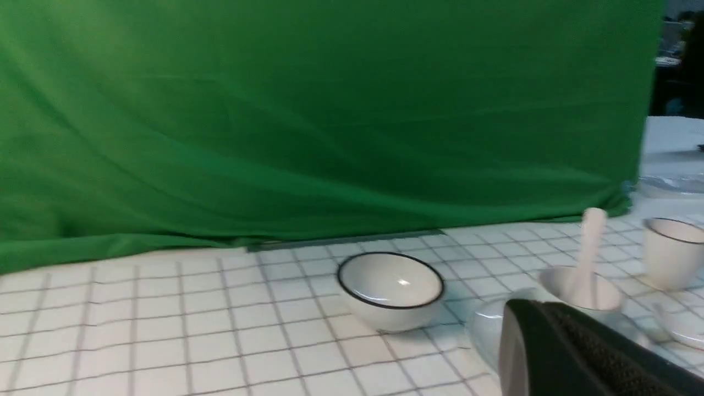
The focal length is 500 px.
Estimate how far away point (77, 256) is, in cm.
59.4
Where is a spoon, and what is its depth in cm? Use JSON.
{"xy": [666, 319], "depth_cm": 55.3}
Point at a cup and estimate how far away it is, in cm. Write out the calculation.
Location: (673, 238)
Opposite edges: (673, 219), (673, 290)
Apparent size = 290 - 219 = 71 px
Physical size ≈ 9.2 cm
Depth = focal length × physical size / apparent size = 500 × 9.2 / 71 = 64.8 cm
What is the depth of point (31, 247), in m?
0.57
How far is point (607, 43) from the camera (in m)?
0.76
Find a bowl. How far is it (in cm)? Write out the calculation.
Location: (392, 286)
Opposite edges: (341, 292), (444, 292)
Apparent size = 444 - 341 = 103 px
Physical size ≈ 10.3 cm
Depth = focal length × physical size / apparent size = 500 × 10.3 / 103 = 50.0 cm
